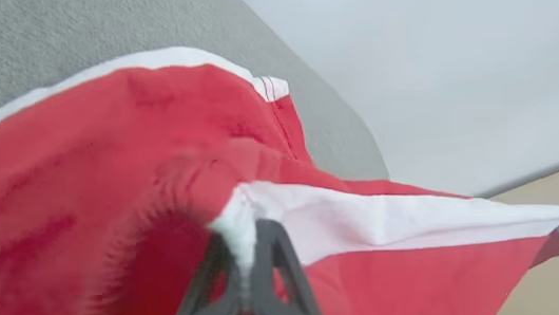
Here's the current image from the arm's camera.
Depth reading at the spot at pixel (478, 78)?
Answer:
95.2 centimeters
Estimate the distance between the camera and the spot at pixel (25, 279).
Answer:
14.0 centimeters
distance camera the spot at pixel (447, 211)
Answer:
26.1 centimeters
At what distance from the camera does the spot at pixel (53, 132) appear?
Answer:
17.6 centimeters
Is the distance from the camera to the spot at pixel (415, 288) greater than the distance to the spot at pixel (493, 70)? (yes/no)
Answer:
no
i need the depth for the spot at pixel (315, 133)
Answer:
52.2 centimeters
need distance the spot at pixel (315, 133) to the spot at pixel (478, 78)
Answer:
54.6 centimeters
